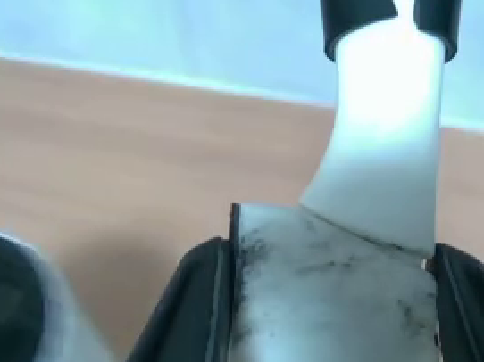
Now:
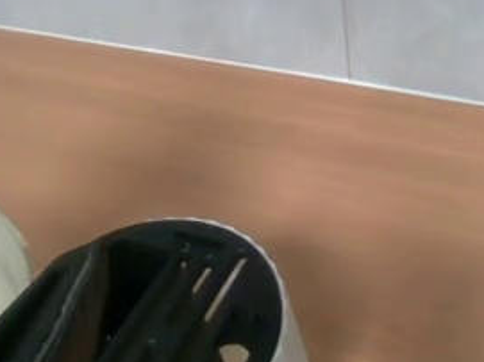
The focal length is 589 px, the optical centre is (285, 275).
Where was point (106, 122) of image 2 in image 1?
out of view
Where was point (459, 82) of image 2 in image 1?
[297, 84]
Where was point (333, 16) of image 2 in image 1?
[166, 16]
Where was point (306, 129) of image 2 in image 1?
[147, 132]
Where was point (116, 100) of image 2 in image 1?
out of view
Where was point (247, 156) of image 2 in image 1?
[84, 162]
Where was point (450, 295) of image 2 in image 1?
hidden
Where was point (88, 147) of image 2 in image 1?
out of view
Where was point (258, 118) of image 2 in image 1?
[97, 122]
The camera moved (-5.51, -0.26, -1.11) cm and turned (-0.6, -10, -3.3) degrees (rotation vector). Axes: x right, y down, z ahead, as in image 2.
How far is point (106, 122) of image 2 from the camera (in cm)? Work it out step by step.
Match in image 1: out of view, so can't triangulate
Depth by eye ≈ 81.1 cm
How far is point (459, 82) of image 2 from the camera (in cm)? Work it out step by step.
Match in image 1: (297, 84)
Lens distortion: small
Corrected for the turn = (297, 84) rotated by (0.6, 10, 3.3) degrees = (413, 77)
Shift in x = 413 − 459 = -46 px
Pixels from centre = 413 − 285 = 128 px
Depth = (focal length × move right − pixels from centre × move ahead) / shift = (589 × (-5.51) − 128 × (-1.11)) / (-46) = (-3245.39 − (-142.08)) / (-46) = -3103.31 / (-46) = 67.5 cm
